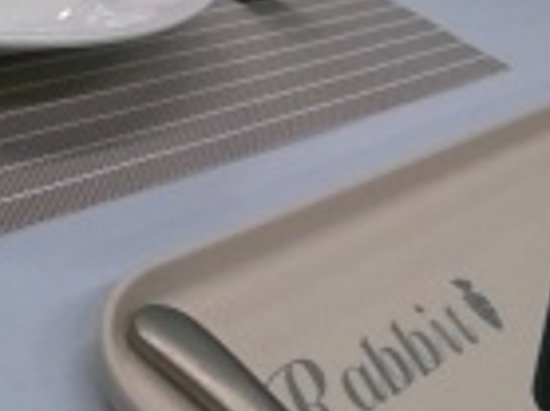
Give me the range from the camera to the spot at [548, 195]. approx. 0.335m
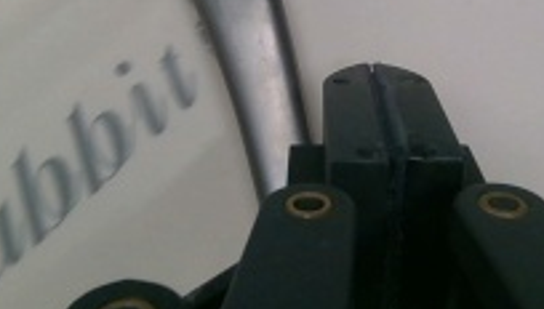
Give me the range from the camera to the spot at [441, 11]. approx. 0.120m
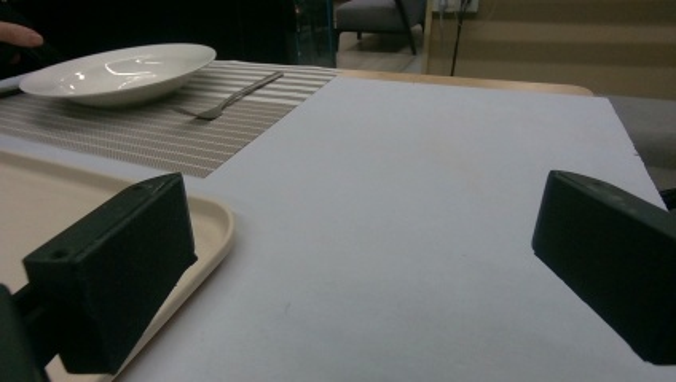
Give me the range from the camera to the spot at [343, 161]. approx. 0.273m
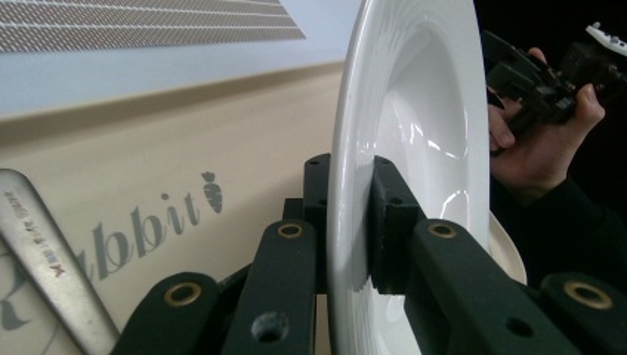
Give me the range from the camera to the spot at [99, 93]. approx. 0.138m
